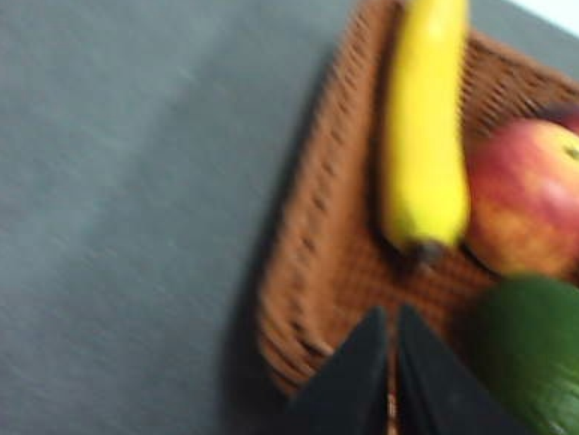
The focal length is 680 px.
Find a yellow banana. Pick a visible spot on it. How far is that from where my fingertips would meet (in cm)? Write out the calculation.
Where the fingertips would meet: pixel (397, 326), depth ≈ 12.3 cm
Yellow banana: pixel (426, 203), depth ≈ 27.9 cm
Ahead = object depth − fingertip depth = 27.9 − 12.3 = 15.6 cm
Right of the fingertips ≈ 1.3 cm
Down from the fingertips ≈ -1.3 cm
Total distance = √(ahead² + right² + down²) = √(15.6² + 1.3² + (-1.3)²) = 15.7 cm
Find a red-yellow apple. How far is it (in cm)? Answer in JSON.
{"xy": [572, 116], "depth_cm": 36.4}
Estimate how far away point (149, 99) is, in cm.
32.0
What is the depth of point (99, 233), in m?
0.251
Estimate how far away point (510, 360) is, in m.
0.234
